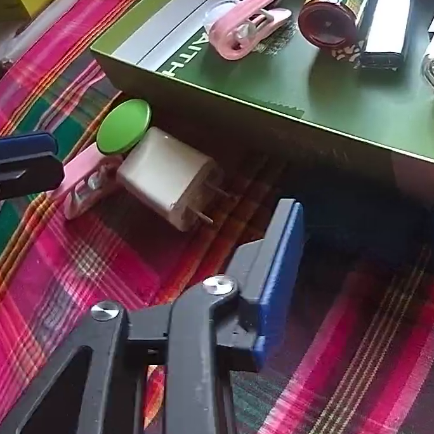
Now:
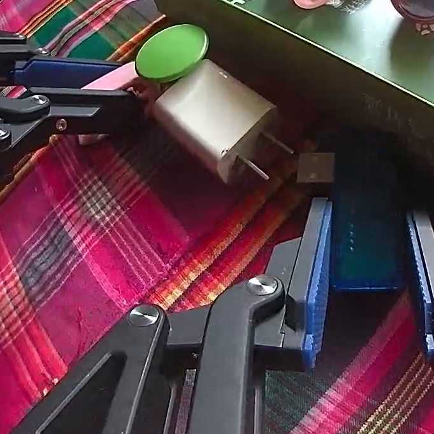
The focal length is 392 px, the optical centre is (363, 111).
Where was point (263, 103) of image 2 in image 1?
[200, 156]
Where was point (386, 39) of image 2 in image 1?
[305, 71]
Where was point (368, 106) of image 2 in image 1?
[278, 138]
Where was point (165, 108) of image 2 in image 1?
[125, 175]
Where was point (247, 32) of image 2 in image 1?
[180, 95]
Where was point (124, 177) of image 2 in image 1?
[104, 238]
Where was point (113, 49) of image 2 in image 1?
[84, 129]
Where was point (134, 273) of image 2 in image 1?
hidden
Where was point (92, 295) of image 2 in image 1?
hidden
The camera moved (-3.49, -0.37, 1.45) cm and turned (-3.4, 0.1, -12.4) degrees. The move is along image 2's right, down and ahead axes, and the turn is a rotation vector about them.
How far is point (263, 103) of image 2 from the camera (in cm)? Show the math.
Match in image 1: (200, 156)
Lens distortion: too large to triangulate
Estimated depth ~ 13.8 cm
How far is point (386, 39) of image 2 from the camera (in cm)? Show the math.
Match in image 1: (305, 71)
Lens distortion: small
With the camera's turn undone = (305, 71) rotated by (3.4, -0.1, 12.4) degrees = (316, 36)
Parallax in x = 316 - 386 = -70 px
Pixels from centre = 316 - 363 = -47 px
Depth = (focal length * move right - pixels from centre * move ahead) / parallax = (392 * (-3.49) - (-47) * 1.45) / (-70) = (-1368.08 - (-68.15)) / (-70) = -1299.93 / (-70) = 18.6 cm
